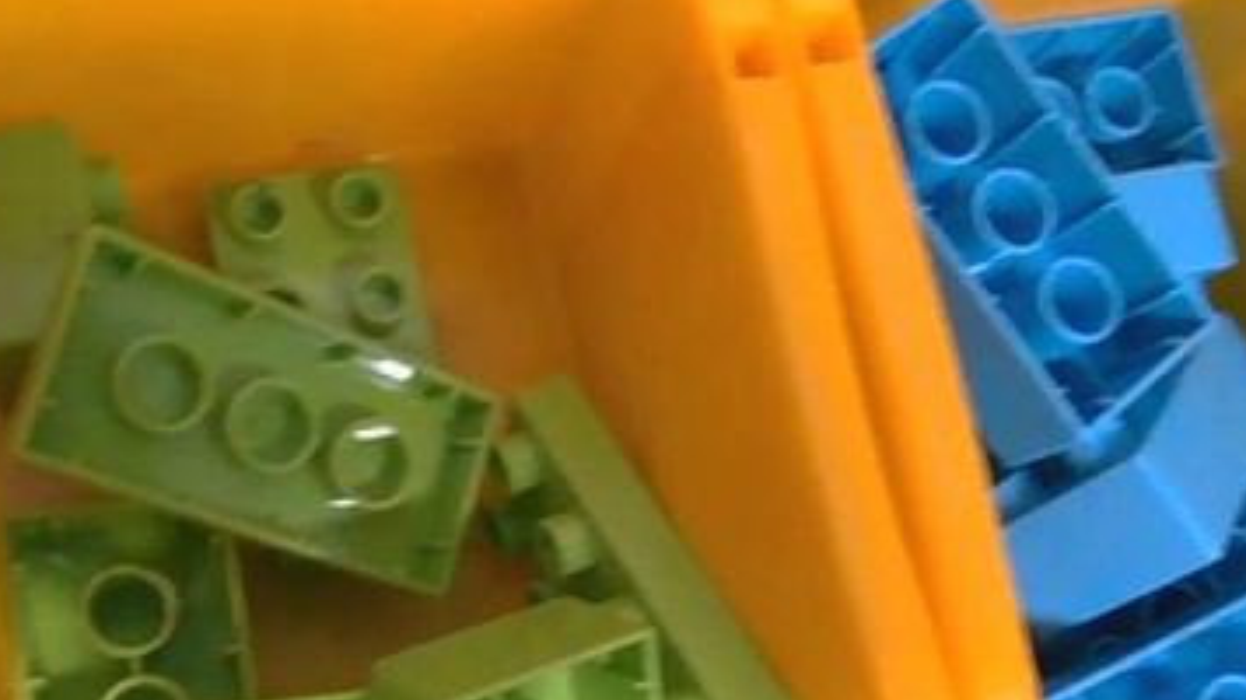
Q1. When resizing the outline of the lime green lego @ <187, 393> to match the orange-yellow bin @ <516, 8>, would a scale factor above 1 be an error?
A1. no

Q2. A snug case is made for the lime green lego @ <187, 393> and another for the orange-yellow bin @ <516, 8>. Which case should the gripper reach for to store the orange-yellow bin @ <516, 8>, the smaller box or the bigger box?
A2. the bigger box

